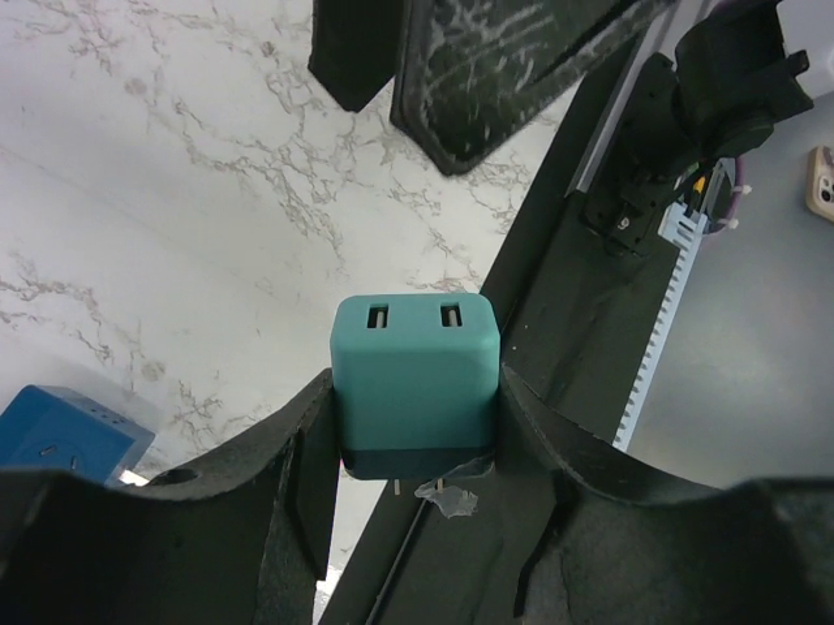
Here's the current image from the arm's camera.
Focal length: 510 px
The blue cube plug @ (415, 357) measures 0.039 m across.
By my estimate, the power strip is 0.458 m from the camera.
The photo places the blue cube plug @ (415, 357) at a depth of 0.118 m.
